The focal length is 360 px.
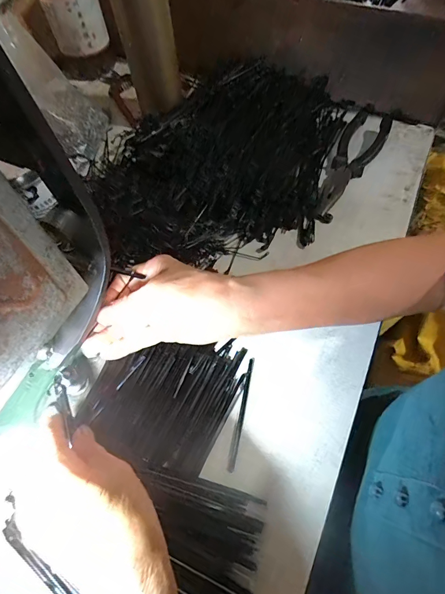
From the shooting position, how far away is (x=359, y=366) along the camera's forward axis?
0.334 m

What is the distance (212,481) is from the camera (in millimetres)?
292

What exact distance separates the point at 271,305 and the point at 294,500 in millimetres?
157

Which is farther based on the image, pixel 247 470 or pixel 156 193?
pixel 156 193

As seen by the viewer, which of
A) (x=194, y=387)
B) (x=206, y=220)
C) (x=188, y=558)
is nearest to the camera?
(x=188, y=558)

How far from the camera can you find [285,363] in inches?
13.56

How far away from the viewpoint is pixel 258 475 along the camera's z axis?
0.296 meters

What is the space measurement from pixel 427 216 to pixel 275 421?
0.399 metres

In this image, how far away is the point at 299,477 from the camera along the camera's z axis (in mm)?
295

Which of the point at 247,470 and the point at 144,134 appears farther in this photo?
the point at 144,134

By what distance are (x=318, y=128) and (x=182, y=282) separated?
357 mm

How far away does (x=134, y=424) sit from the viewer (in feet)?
1.013

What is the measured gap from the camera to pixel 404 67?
524 millimetres

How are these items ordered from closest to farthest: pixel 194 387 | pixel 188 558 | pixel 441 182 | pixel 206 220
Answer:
pixel 188 558
pixel 194 387
pixel 206 220
pixel 441 182

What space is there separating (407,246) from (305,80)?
1.064 ft

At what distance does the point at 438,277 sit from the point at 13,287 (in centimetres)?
30.2

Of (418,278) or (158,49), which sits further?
(158,49)

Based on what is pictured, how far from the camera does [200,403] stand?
0.323 m

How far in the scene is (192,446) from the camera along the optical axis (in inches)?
12.03

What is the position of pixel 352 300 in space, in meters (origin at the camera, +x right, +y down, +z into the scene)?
(0.107, 0.003, 0.294)

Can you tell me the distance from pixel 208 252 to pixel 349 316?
0.568 ft

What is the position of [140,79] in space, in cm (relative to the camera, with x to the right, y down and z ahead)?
(-10.7, -28.2, 46.1)

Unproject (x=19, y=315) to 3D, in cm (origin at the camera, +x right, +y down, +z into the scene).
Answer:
(-9.7, 0.9, 17.0)
